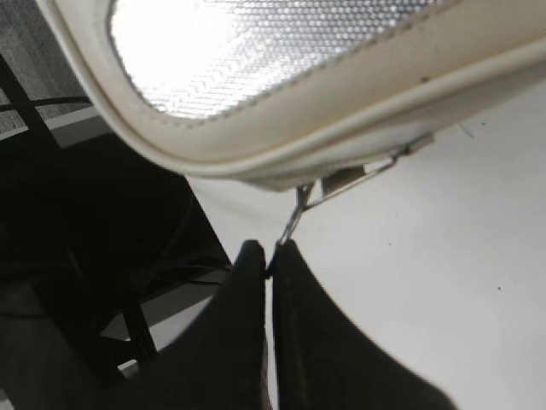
- What depth does the camera see point (168, 125) at? No need to be exact. Write numbers in words.
- four inches
- whether point (370, 14) is farther from the viewer than point (154, 243)
- no
- Give me the depth of point (235, 344). No need to be exact. Write numbers in words.
- three inches
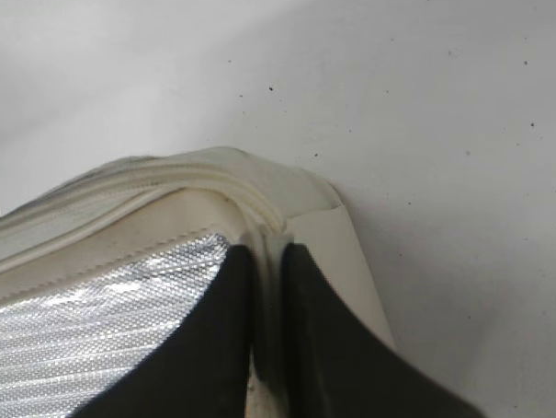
- What depth does the camera see point (281, 78) at? No need to be exact. Write numbers in words.
- ten inches
- whether point (283, 119) is farther from the viewer than point (75, 47)
- no
- Give me the depth of point (299, 245). No need to be exact. Write numbers in words.
- five inches
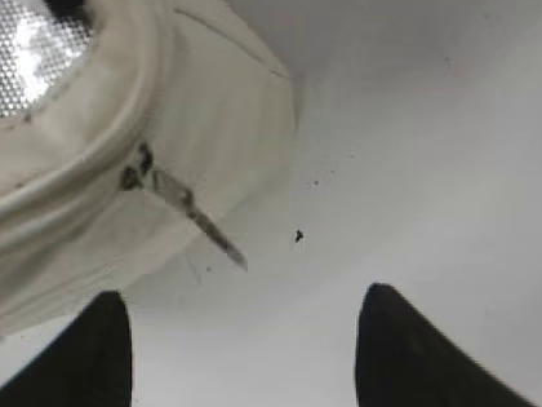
- What depth does the camera see point (358, 293) at? No need to be exact. Write numbers in words.
- nine inches
- Give me the depth of point (443, 355). No need to be exact. Write numbers in words.
- four inches
